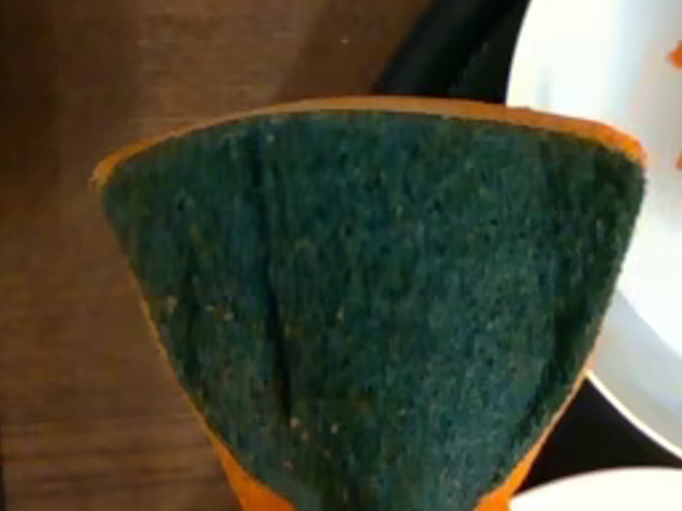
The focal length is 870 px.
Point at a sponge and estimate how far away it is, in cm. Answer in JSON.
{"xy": [374, 240], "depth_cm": 8.7}
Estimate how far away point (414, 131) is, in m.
0.089
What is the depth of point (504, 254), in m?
0.090
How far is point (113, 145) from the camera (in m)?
0.236
